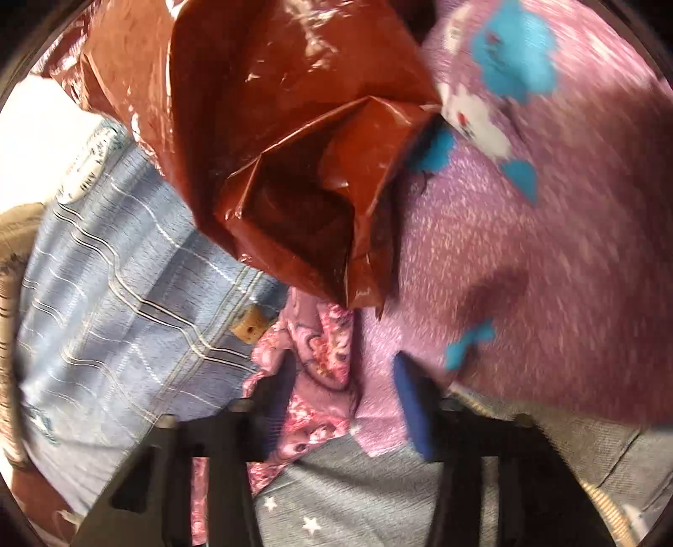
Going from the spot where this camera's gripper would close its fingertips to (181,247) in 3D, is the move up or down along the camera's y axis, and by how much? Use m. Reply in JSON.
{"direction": "up", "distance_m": 0.080}

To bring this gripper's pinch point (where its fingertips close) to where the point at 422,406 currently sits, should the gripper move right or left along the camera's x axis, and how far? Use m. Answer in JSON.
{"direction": "right", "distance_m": 0.026}

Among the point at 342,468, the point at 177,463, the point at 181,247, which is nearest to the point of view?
the point at 177,463

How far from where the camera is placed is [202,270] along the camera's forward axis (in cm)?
25.4

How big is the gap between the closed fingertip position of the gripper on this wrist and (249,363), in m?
0.208

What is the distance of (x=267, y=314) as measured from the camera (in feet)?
0.881

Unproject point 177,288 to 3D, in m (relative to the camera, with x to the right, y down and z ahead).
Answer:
(-0.185, 0.001, 0.251)

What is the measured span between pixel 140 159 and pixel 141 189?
0.040m

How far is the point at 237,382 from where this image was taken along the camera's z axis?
29.4cm

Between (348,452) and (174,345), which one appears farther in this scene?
(174,345)

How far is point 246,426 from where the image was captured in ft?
0.228

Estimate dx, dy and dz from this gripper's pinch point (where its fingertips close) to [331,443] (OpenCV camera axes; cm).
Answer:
(-0.8, 7.6, 3.4)

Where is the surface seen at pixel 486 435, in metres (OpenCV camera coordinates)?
(0.043, 0.044, 0.058)

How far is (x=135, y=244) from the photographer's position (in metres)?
0.223

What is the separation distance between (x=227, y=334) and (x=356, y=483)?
0.693 feet

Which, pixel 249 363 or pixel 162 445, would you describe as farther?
pixel 249 363

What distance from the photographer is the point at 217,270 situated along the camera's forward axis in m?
0.256

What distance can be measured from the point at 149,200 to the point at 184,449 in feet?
0.939

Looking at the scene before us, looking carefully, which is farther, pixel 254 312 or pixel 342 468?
pixel 254 312

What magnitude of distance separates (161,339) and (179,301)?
0.058 m

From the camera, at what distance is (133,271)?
0.226m

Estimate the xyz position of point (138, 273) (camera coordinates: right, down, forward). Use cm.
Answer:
(-23.1, -1.6, 22.9)

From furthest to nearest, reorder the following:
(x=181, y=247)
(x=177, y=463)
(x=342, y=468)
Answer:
(x=181, y=247)
(x=342, y=468)
(x=177, y=463)

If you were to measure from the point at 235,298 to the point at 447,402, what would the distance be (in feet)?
0.789

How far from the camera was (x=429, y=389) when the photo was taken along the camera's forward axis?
8.4cm

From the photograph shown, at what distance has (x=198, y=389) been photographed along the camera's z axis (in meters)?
0.279

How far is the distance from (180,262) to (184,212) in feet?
0.181
